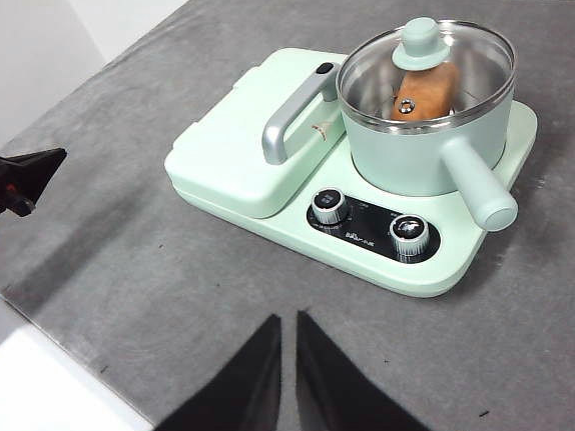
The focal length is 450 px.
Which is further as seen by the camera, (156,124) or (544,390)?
(156,124)

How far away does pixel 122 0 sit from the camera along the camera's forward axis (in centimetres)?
131.4

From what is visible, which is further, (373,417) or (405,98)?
(405,98)

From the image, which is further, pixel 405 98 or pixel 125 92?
pixel 125 92

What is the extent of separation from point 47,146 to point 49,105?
0.843m

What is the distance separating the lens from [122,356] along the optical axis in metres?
0.472

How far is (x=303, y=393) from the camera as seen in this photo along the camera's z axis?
0.106m

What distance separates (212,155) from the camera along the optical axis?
0.509 metres

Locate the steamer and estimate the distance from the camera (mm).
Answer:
[430, 142], 382 mm

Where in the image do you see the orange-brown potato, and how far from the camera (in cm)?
(427, 89), 40.6 cm

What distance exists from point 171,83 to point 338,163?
0.460 meters

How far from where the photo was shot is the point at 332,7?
0.852m

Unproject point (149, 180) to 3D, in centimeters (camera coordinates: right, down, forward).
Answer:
(-19.9, -5.1, 65.5)

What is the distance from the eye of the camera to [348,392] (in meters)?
0.080

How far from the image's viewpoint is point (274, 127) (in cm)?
45.4

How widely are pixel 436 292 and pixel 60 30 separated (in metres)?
1.523

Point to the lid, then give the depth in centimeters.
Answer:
(425,60), 38.8 centimeters

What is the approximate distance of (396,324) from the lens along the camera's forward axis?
41.6 centimetres

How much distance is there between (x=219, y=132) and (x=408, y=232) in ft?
0.848

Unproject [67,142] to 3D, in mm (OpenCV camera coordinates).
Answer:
(-377, -126, 780)
